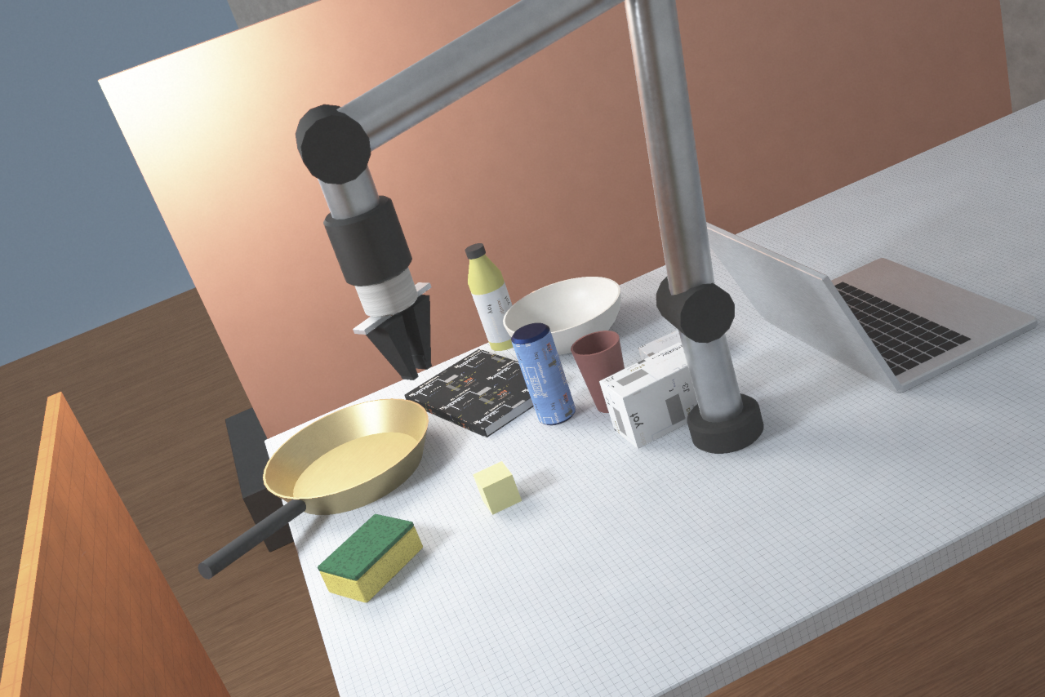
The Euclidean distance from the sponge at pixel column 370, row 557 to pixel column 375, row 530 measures 5 centimetres.
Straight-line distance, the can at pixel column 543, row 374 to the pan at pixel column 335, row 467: 34 centimetres.
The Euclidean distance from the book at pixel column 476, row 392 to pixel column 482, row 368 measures 7 centimetres.
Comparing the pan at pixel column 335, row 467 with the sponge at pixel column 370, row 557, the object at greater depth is the pan.
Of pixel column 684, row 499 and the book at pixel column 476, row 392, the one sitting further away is the book at pixel column 476, row 392.
